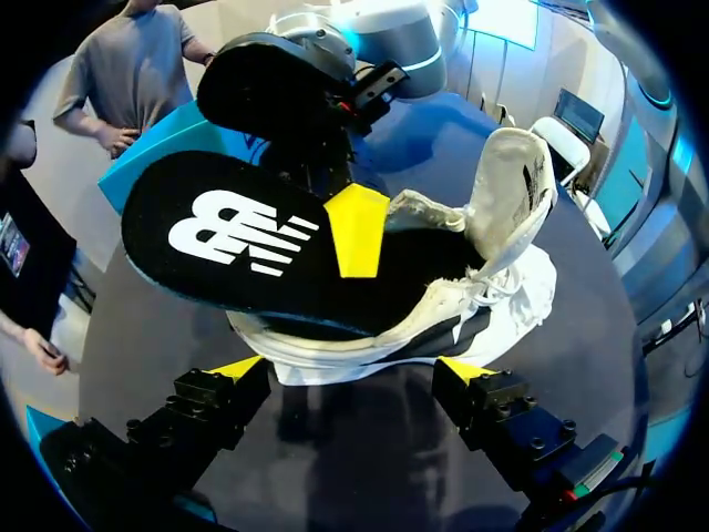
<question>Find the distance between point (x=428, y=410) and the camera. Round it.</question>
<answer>It's about 16cm away.</answer>
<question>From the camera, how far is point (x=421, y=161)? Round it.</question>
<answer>Somewhere near 36cm.</answer>
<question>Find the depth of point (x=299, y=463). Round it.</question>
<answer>Close to 14cm.</answer>
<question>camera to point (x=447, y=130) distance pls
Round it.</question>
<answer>Point (x=447, y=130) sits about 44cm away.</answer>
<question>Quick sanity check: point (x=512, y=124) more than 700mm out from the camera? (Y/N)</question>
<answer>Y.</answer>
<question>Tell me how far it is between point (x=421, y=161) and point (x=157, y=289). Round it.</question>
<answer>The distance is about 45cm.</answer>
